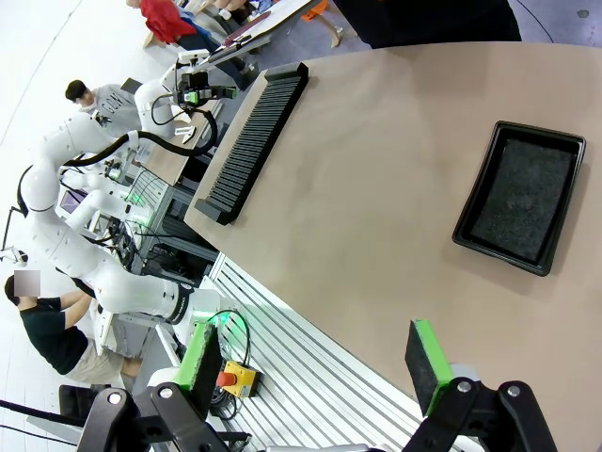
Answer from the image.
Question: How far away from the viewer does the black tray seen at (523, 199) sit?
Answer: 36.8 cm

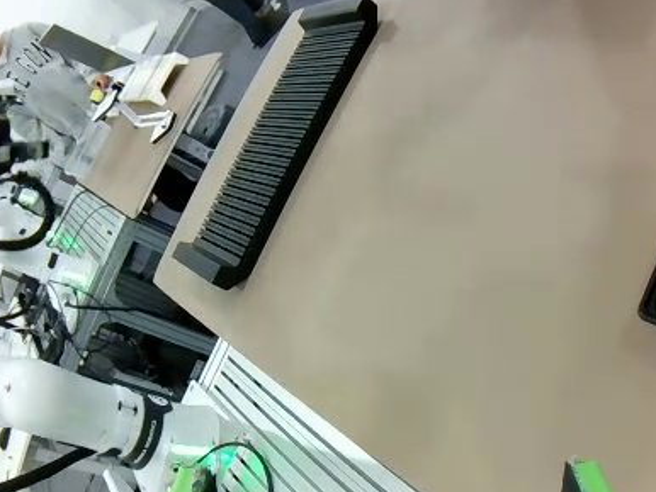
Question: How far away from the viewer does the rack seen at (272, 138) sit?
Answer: 93.7 cm

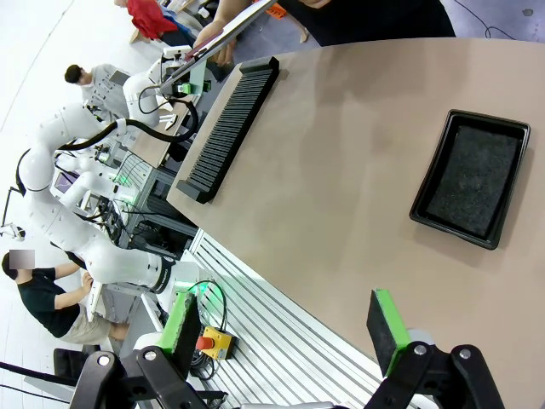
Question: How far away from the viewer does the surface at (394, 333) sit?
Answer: 10.2 cm

